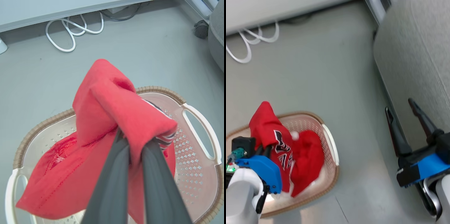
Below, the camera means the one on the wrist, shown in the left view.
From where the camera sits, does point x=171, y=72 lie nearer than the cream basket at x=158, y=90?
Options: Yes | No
No
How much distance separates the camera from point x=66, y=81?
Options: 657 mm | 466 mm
466 mm
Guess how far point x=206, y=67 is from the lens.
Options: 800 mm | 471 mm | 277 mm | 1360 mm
471 mm
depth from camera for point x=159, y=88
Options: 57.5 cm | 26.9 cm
26.9 cm
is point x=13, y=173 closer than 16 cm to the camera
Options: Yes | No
No
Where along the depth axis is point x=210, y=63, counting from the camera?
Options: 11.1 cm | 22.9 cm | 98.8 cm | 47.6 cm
47.6 cm
